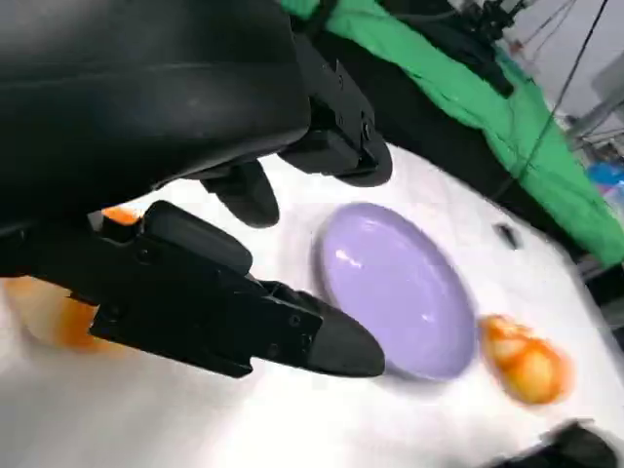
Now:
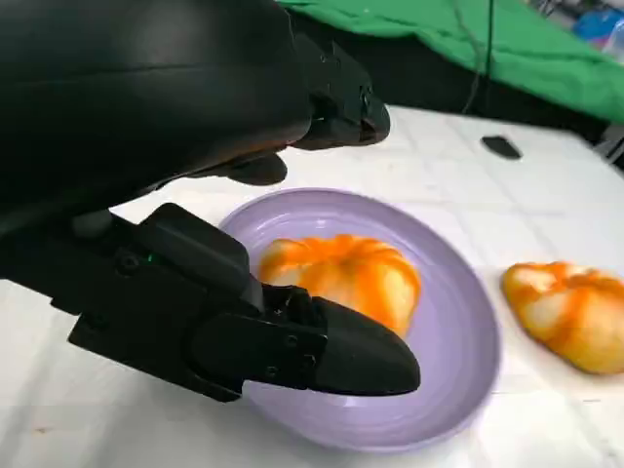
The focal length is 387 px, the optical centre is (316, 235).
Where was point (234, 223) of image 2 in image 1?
[341, 211]
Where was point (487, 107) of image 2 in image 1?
[508, 203]
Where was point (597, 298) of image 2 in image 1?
[538, 352]
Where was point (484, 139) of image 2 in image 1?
[497, 225]
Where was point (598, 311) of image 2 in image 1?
[536, 360]
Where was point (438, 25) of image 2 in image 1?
[497, 130]
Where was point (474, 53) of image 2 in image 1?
[515, 161]
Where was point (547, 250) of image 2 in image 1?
[516, 317]
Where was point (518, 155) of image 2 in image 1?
[515, 246]
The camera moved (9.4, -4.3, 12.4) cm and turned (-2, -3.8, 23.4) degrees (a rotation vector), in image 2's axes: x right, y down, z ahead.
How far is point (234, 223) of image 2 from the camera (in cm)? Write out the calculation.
In image 1: (341, 211)
Lens distortion: small
Corrected for the turn = (341, 211) rotated by (2, 3.8, -23.4) degrees = (352, 184)
Disparity in x = 352 - 234 = 118 px
Pixels from centre = 352 - 316 = 36 px
Depth = (focal length * move right - pixels from centre * move ahead) / disparity = (387 * 9.4 - 36 * 12.4) / 118 = (3637.8 - 446.4) / 118 = 3191.4 / 118 = 27.0 cm
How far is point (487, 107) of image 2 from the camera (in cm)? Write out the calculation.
In image 1: (508, 203)
Lens distortion: small
Corrected for the turn = (508, 203) rotated by (2, 3.8, -23.4) degrees = (509, 106)
Disparity in x = 509 - 487 = 22 px
Pixels from centre = 509 - 316 = 193 px
Depth = (focal length * move right - pixels from centre * move ahead) / disparity = (387 * 9.4 - 193 * 12.4) / 22 = (3637.8 - 2393.2) / 22 = 1244.6 / 22 = 56.6 cm
